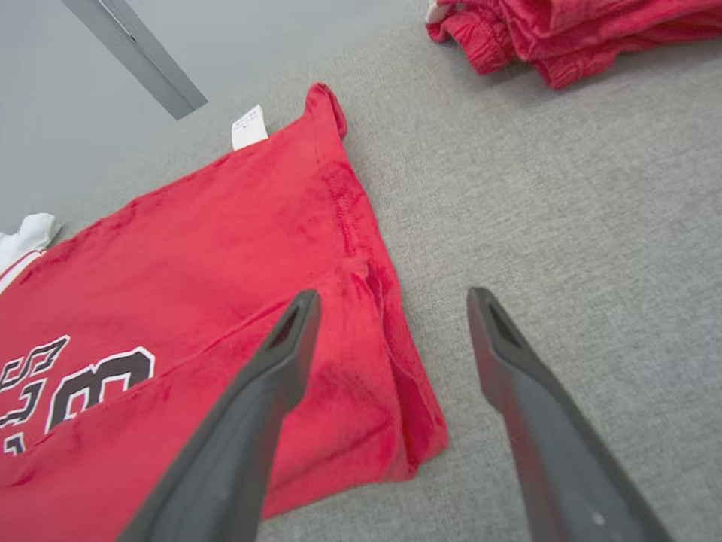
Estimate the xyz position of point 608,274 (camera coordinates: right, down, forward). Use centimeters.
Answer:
(9.7, 0.1, 14.0)

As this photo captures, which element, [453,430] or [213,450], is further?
[453,430]

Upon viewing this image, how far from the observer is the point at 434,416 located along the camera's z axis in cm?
13.7

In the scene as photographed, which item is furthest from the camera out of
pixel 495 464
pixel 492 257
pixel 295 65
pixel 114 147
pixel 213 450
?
pixel 114 147

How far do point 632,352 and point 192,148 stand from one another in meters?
0.34

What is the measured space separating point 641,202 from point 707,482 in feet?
0.34

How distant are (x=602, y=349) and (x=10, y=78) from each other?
34.21 inches

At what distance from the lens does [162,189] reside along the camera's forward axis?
0.28 meters

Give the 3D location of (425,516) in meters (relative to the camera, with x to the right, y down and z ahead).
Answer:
(0.023, 0.087, 0.130)

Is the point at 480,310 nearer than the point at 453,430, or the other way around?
the point at 480,310

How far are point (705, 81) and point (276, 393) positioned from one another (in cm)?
23.2

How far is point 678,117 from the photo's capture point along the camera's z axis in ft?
0.52

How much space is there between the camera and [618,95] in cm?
17.6

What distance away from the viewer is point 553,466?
0.06 m

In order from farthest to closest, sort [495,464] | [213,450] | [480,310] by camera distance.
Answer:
[495,464] > [480,310] > [213,450]

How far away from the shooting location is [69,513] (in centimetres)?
17.2

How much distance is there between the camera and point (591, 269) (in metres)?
0.14

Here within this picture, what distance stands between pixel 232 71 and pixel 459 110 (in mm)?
577

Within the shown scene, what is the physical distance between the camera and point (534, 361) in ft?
0.25

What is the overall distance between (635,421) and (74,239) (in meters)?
0.37

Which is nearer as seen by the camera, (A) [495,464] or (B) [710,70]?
(A) [495,464]

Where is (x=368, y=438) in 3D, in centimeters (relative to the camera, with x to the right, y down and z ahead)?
(0.3, 6.4, 14.3)

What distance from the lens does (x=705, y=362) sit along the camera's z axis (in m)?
0.12
